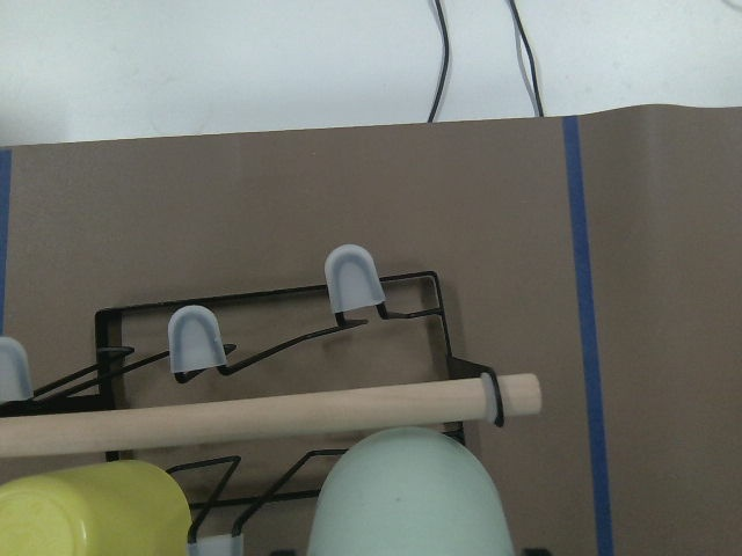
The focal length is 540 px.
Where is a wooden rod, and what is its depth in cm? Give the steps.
Position in the image: (449, 400)
Edges: (243, 400), (246, 439)
Apparent size = sqrt((246 - 243)^2 + (439 - 400)^2) = 39 px
Physical size: about 1.3 cm
Depth = focal length * physical size / apparent size = 540 * 1.3 / 39 = 18.0 cm
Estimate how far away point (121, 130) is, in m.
0.493
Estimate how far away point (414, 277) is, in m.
0.361
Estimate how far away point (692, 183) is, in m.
0.364
